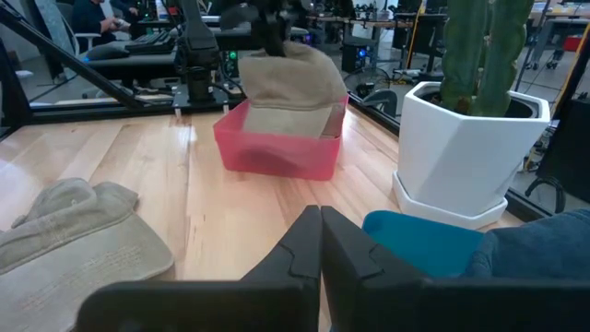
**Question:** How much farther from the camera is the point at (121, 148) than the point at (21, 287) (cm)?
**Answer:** The depth gap between the point at (21, 287) and the farther point at (121, 148) is 26.3 centimeters.

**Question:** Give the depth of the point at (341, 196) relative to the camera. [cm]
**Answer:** The image puts the point at (341, 196) at a depth of 39.7 centimeters.

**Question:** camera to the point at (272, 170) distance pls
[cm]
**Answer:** Measured from the camera, the point at (272, 170) is 43.2 centimeters away.

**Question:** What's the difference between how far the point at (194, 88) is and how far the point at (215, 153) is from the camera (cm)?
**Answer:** Relative to the camera, the point at (194, 88) is deeper than the point at (215, 153) by 17.6 centimeters.

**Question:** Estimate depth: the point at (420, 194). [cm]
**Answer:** The image puts the point at (420, 194) at a depth of 34.3 centimeters.

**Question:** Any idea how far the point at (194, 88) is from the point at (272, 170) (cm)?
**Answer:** The point at (194, 88) and the point at (272, 170) sit about 37.1 centimeters from each other.

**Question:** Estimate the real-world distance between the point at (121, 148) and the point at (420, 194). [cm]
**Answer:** In the real scene, the point at (121, 148) and the point at (420, 194) are separated by 49.2 centimeters, point to point.

